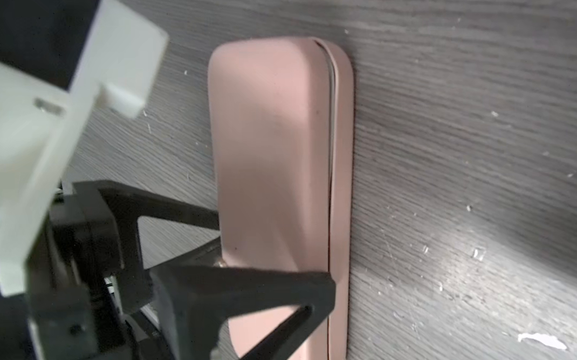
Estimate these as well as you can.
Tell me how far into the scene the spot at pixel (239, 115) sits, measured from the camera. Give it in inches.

About 6.7 inches from the camera.

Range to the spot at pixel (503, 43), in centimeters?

About 11.5 centimeters.

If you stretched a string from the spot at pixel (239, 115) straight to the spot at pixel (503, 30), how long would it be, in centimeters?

approx 11.0 centimeters

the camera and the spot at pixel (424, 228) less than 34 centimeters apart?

yes

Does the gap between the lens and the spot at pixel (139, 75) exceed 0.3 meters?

no

